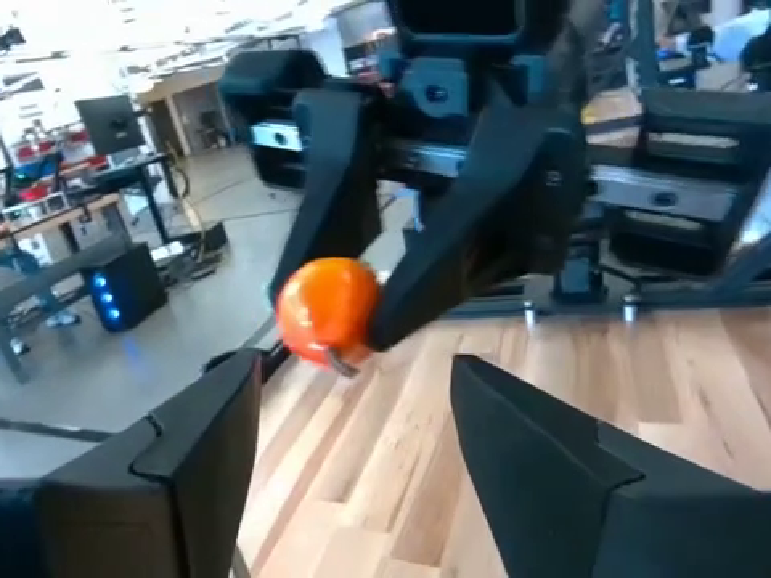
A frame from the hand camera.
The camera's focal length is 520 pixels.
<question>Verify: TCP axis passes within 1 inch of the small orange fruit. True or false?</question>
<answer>true</answer>
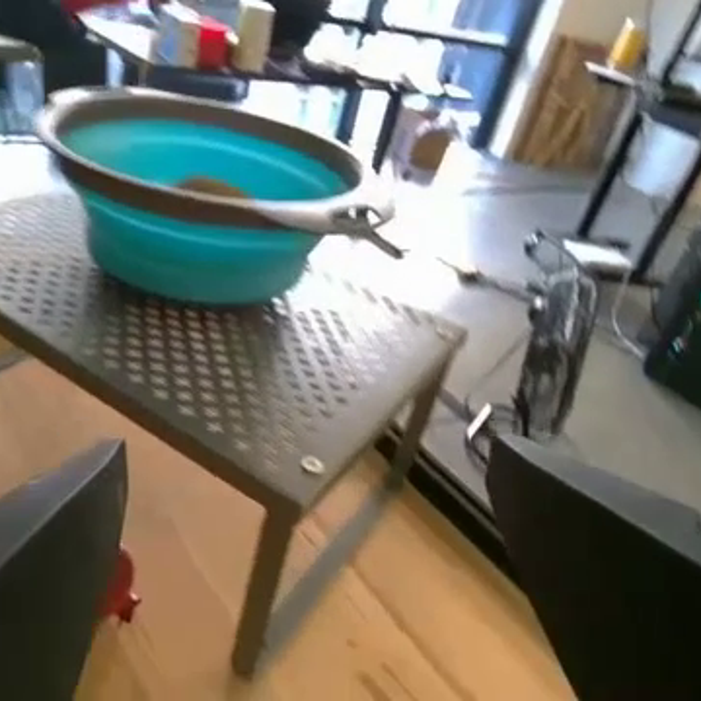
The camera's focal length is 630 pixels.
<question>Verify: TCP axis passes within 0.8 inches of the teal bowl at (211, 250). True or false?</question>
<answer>false</answer>
